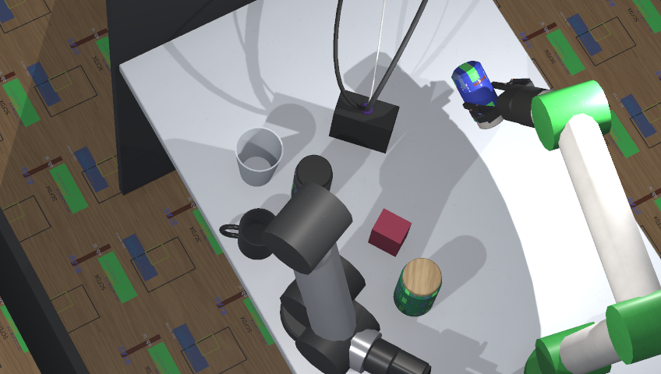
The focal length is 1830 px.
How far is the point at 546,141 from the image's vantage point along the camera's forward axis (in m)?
3.158

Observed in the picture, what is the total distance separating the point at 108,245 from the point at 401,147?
93.7 cm

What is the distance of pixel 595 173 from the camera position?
9.954ft

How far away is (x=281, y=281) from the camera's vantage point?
3490mm

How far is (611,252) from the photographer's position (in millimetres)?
2945

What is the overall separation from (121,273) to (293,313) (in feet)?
3.149

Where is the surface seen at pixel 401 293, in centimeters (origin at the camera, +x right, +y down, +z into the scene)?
(13.2, 19.8, 340.5)

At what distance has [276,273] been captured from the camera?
3.495m

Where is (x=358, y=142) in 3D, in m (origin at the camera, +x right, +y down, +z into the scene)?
(0.054, -0.088, 3.587)

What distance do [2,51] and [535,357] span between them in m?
1.645

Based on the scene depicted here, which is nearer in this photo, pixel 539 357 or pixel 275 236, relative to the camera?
pixel 275 236

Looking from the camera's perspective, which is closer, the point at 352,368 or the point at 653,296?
the point at 653,296

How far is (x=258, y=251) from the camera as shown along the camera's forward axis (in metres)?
3.453

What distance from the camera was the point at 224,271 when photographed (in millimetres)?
4247

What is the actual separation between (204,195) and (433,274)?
1.587 ft

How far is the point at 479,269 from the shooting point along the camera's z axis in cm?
353.1
